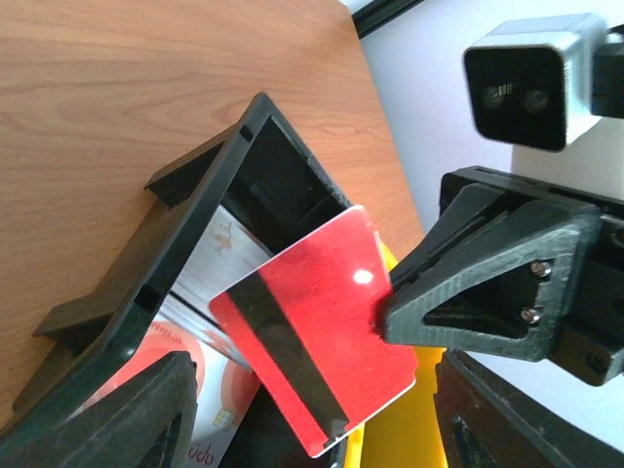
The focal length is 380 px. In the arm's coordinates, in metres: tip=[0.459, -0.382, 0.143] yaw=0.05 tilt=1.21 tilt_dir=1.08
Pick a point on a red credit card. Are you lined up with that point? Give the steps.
Red credit card: at (299, 317)
Going straight down, the gripper lands at: (80, 400)
Offset right in the picture ≈ 0.012 m
Offset up in the picture ≈ 0.020 m
Picture right, in the arm's axes = (cos(yaw), sin(yaw)) = (cos(0.05), sin(0.05)) = (0.999, 0.050)
Picture up, in the arm's axes = (-sin(yaw), cos(yaw)) = (-0.050, 0.999)
Move = offset right × picture right + offset up × picture up = 0.012 × (0.999, 0.050) + 0.020 × (-0.050, 0.999) = (0.011, 0.021) m
Goal = tip + move = (0.459, -0.382) + (0.011, 0.021) = (0.470, -0.361) m
Distance to move = √(0.011² + 0.021²) = 0.024 m
Lined up (within 0.02 m)? 0.024 ≥ 0.02, so no
